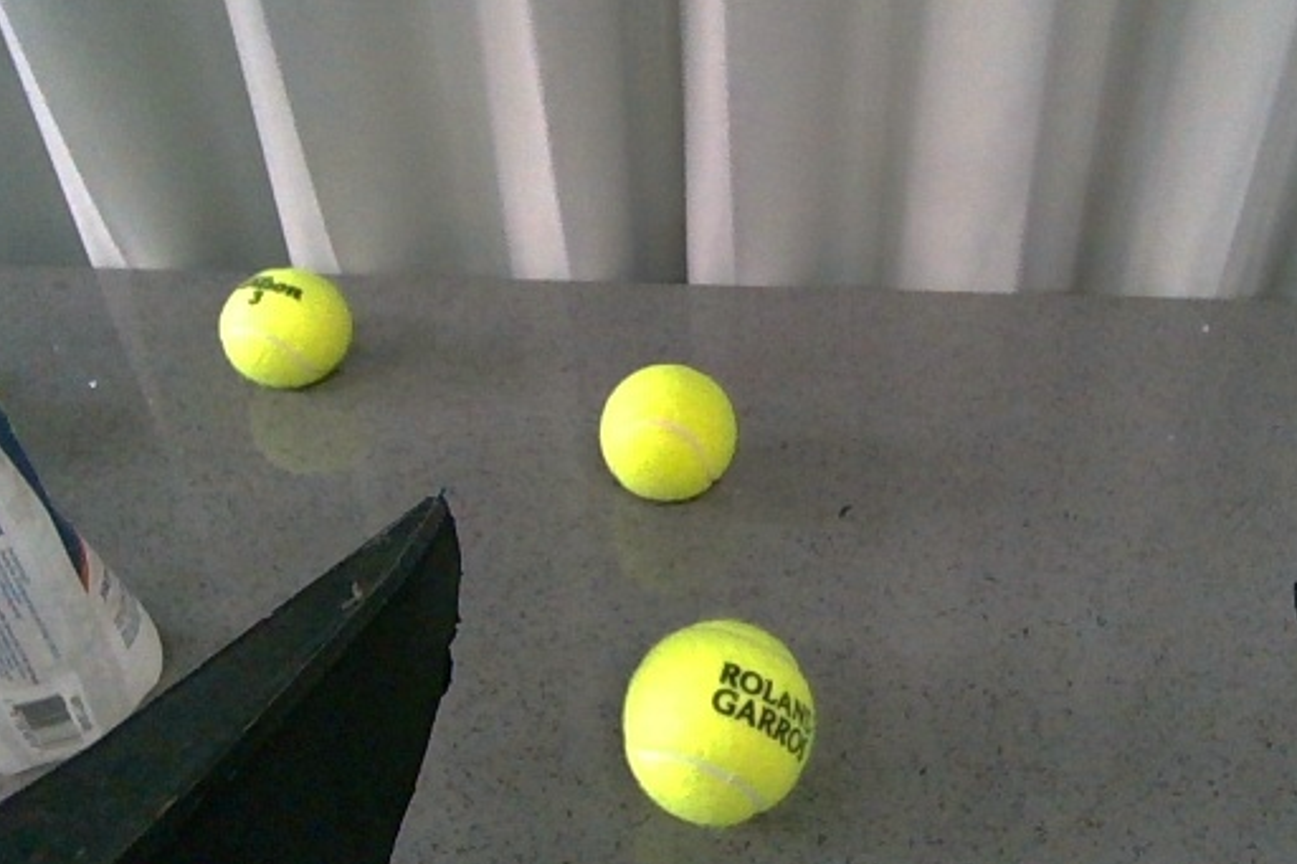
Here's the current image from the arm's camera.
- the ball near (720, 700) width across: 6 cm
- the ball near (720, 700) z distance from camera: 33 cm
